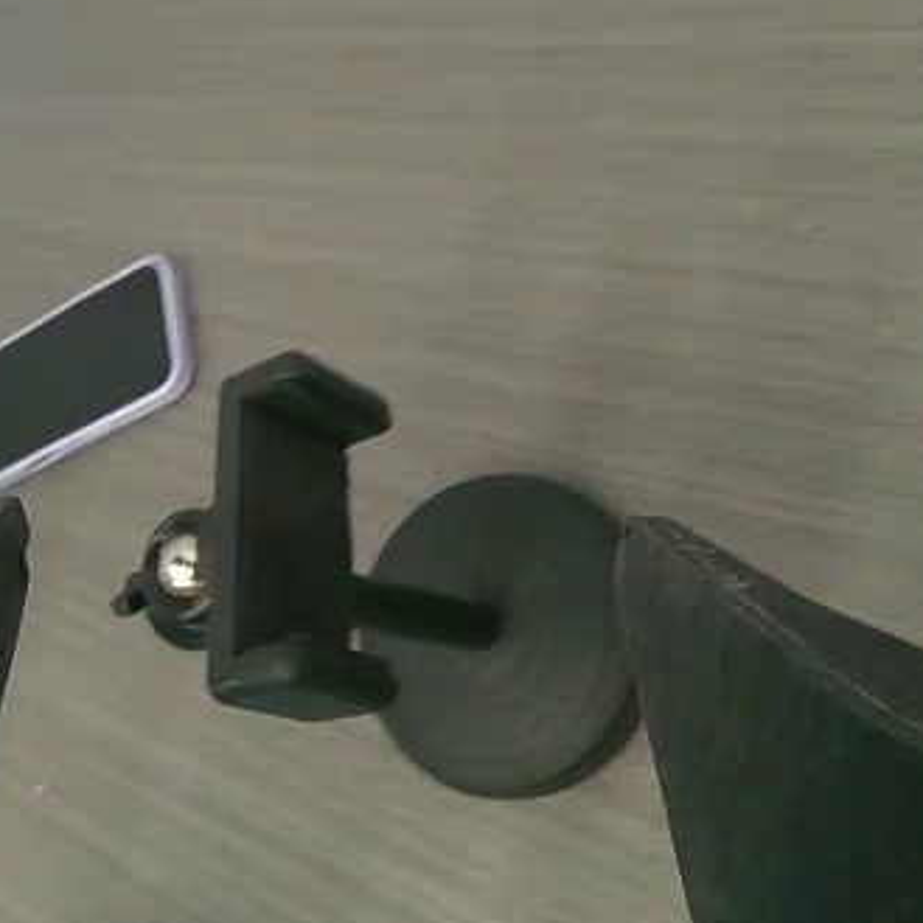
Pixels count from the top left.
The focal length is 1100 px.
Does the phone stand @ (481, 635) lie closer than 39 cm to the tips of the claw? Yes
